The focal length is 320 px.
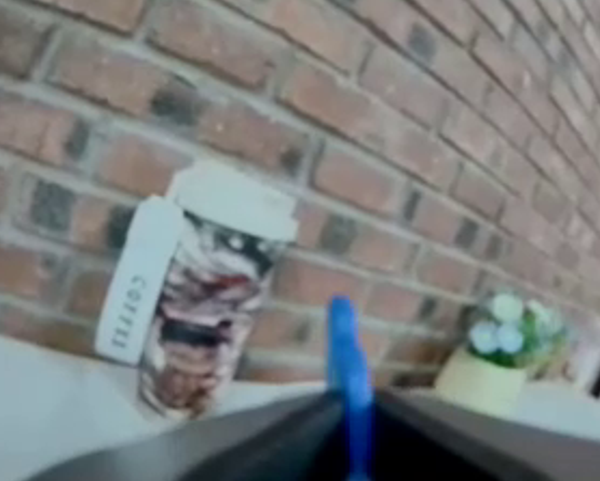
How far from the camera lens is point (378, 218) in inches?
13.62

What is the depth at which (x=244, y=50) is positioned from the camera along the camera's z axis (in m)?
0.255

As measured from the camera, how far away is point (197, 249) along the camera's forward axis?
0.619ft

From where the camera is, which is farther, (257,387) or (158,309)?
(257,387)

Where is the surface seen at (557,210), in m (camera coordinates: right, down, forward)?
(0.465, -0.054, 0.480)

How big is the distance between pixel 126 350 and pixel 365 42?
0.327 metres

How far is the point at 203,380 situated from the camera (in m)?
0.211

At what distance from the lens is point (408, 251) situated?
0.373 meters

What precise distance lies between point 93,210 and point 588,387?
1493mm

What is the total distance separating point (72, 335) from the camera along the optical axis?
0.877 ft

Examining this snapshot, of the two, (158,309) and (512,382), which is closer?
(158,309)

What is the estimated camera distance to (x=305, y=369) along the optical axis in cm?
36.3

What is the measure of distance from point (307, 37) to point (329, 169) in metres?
0.125

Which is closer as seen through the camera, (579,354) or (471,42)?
(471,42)

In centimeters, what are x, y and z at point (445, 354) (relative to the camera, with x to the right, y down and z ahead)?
(21.9, 17.9, 45.4)

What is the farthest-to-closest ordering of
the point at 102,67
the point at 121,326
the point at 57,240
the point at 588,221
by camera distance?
the point at 588,221 > the point at 57,240 > the point at 102,67 > the point at 121,326

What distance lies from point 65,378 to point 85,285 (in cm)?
7.8

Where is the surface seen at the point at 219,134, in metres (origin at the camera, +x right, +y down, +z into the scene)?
(-0.070, -0.089, 0.269)

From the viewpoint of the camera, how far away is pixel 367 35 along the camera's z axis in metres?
0.284

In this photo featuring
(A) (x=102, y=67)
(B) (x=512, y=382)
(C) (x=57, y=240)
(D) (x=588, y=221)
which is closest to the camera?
(A) (x=102, y=67)

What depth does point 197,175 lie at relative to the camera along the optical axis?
195mm

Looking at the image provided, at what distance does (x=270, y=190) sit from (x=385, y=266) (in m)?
0.194
